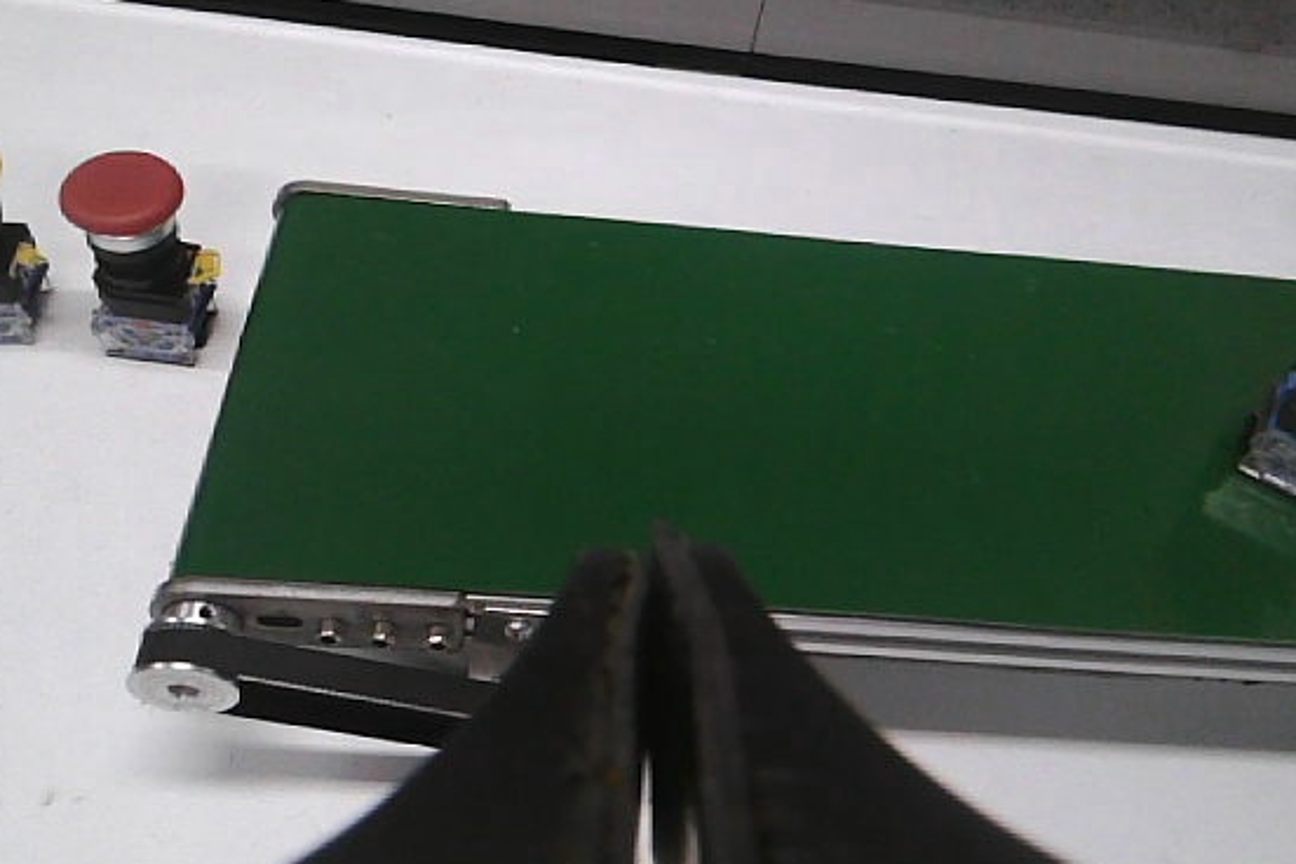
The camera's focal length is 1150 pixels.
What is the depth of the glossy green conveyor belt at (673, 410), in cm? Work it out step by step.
Real span ≈ 31.8 cm
Endpoints: (230, 382), (1238, 446)
Span in pixels = √((1238 − 230)² + (446 − 382)²) = 1010 px
Distance from the camera = focal length × real span / span in pixels = 1150 × 31.8 / 1010 = 36.2 cm
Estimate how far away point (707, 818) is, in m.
0.077
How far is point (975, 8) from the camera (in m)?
0.551
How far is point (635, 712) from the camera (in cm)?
9.4
